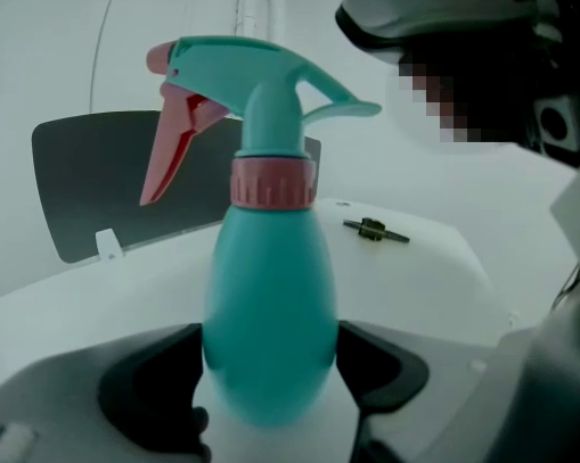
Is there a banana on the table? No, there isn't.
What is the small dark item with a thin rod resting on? It is resting on the white table.
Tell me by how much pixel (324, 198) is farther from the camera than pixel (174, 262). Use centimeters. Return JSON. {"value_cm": 61.8}
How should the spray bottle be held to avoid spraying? By its body, away from the trigger.
